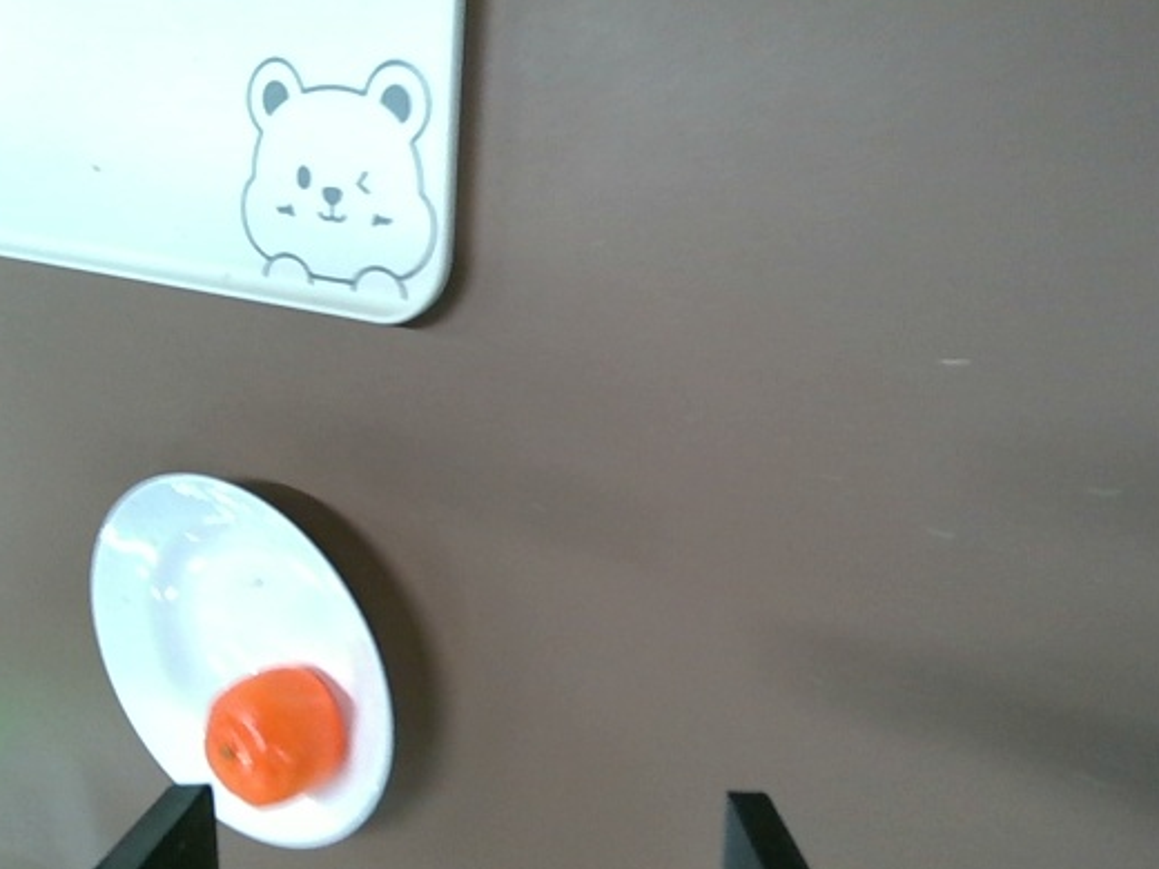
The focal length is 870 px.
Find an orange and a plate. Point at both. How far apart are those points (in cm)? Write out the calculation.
Orange: pixel (277, 747), depth ≈ 43.8 cm
Plate: pixel (212, 591), depth ≈ 49.8 cm
Gap across the image ≈ 9.1 cm
Depth gap = 49.8 - 43.8 = 6.0 cm
Distance = sqrt(gap across the image^2 + depth gap^2) = sqrt(9.1^2 + 6.0^2) = 10.9 cm
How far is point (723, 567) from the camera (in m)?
0.36
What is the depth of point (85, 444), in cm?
53.5
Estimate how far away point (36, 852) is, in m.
0.72
